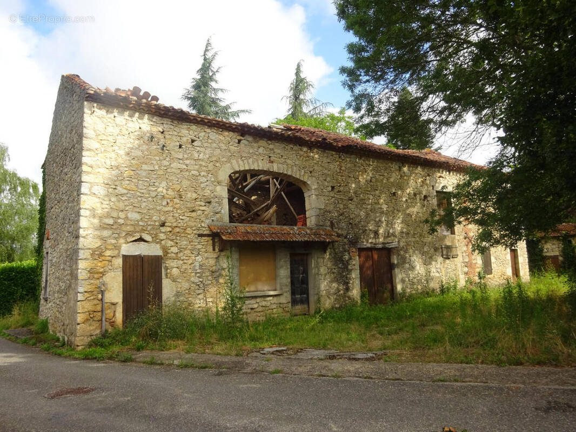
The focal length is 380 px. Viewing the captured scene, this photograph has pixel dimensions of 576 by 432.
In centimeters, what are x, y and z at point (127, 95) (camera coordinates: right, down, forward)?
(-345, -259, 820)

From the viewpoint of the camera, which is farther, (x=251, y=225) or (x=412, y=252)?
(x=412, y=252)

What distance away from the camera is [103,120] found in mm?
7891

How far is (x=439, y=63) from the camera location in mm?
8570

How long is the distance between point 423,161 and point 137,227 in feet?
30.8

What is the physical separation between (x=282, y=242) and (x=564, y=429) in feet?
23.7

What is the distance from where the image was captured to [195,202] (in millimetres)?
8672

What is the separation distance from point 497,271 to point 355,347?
10563 millimetres

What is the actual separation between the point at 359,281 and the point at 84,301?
23.1 feet

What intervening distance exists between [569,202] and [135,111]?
27.4 ft

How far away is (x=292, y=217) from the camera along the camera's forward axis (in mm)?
12984

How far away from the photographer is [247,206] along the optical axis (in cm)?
1165

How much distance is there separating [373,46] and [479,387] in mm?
7595

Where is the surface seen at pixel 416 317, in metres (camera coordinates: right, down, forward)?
(2.99, 2.36, 8.91)

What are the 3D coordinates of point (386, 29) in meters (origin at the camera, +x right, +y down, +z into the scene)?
(2.08, -3.97, 8.12)

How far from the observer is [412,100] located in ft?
31.9

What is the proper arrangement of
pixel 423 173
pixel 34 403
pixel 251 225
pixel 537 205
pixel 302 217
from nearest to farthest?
pixel 34 403
pixel 537 205
pixel 251 225
pixel 302 217
pixel 423 173

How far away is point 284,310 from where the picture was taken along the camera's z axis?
9633 mm

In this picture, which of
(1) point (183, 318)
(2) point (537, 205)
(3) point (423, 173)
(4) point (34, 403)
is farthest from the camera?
(3) point (423, 173)

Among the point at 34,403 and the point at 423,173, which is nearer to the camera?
the point at 34,403

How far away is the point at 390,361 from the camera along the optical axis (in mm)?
5316

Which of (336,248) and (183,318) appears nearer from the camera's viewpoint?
(183,318)

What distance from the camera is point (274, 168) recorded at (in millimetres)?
9922
